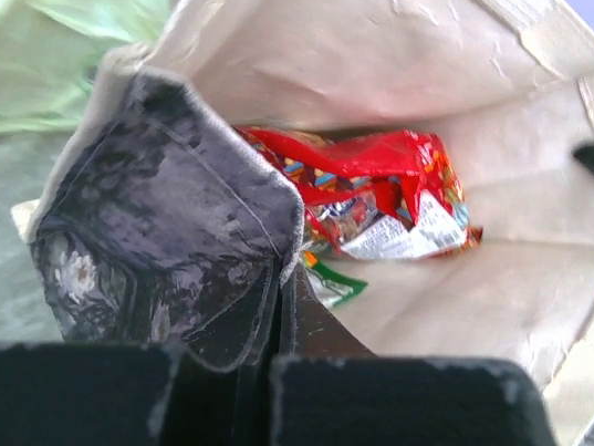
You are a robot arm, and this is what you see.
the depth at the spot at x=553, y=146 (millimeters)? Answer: Maybe 318 millimeters.
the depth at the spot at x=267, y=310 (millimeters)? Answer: Maybe 98 millimeters.
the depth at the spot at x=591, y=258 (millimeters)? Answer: Maybe 320 millimeters.
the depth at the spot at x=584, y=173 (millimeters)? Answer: Maybe 308 millimeters.
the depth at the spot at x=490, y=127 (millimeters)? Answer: Maybe 348 millimeters.
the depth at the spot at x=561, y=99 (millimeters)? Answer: Maybe 299 millimeters.
